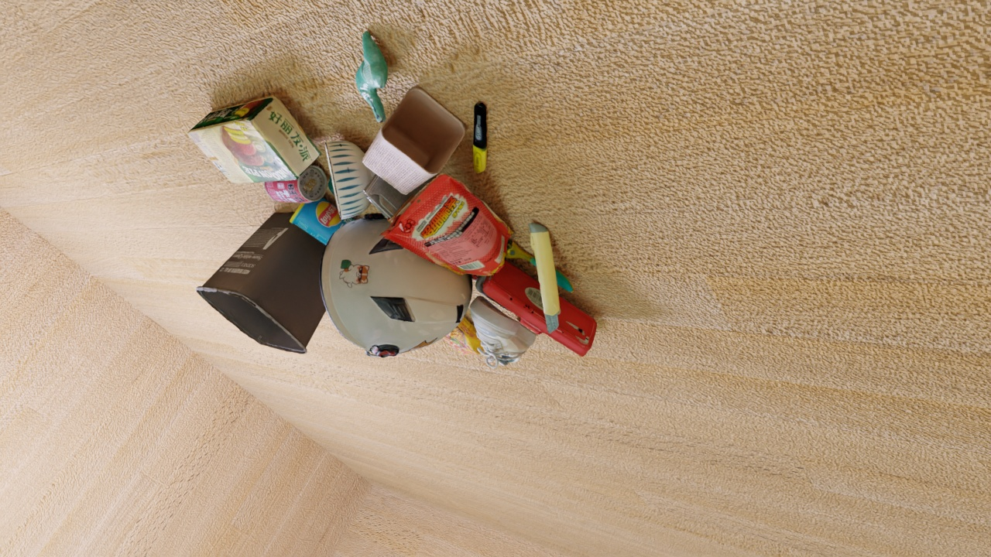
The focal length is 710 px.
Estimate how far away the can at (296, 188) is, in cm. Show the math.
Edge pixels: (271, 198), (327, 177)
Actual span across the view ≈ 10.1 cm
Span in the image = sqrt((327 - 271)^2 + (198 - 177)^2) = 60 px
Depth = focal length * actual span / span in the image = 710 * 10.1 / 60 = 119.5 cm
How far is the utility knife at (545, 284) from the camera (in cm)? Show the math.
Edge pixels: (536, 221), (555, 330)
Actual span across the view ≈ 16.3 cm
Span in the image = sqrt((555 - 536)^2 + (330 - 221)^2) = 111 px
Depth = focal length * actual span / span in the image = 710 * 16.3 / 111 = 104.3 cm
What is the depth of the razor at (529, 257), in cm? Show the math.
Edge pixels: (506, 250), (572, 287)
Actual span across the view ≈ 11.7 cm
Span in the image = sqrt((572 - 506)^2 + (287 - 250)^2) = 76 px
Depth = focal length * actual span / span in the image = 710 * 11.7 / 76 = 109.3 cm
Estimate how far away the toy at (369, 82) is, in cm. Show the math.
Edge pixels: (365, 30), (381, 122)
Actual span across the view ≈ 11.6 cm
Span in the image = sqrt((381 - 365)^2 + (122 - 30)^2) = 93 px
Depth = focal length * actual span / span in the image = 710 * 11.6 / 93 = 88.6 cm
